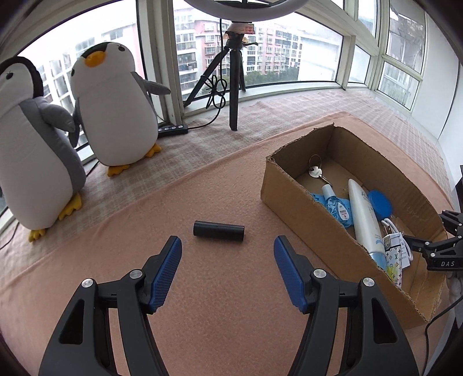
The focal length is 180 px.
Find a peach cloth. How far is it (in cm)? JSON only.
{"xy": [227, 319], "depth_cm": 12.8}
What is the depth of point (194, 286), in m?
0.148
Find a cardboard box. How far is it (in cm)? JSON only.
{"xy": [347, 158], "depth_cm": 23.2}
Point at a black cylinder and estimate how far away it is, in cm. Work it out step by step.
Location: (222, 231)
Edge pixels: (193, 228), (243, 233)
Apparent size = sqrt((243 - 193)**2 + (233 - 228)**2) = 50 px
Physical size ~ 5.1 cm
Depth = focal length * physical size / apparent size = 180 * 5.1 / 50 = 18.4 cm
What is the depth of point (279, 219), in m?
0.195
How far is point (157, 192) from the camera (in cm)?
22.2
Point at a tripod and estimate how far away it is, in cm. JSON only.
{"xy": [235, 44], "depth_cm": 25.2}
